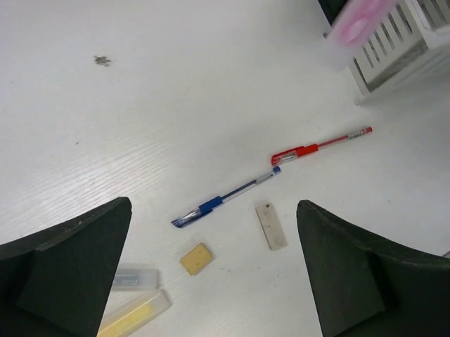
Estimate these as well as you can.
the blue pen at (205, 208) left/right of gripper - left
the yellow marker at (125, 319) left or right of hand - left
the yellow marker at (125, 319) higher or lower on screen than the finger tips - lower
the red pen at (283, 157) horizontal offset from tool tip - right: 8.3 centimeters
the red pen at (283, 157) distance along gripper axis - 15.6 centimeters
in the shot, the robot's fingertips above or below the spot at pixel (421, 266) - above
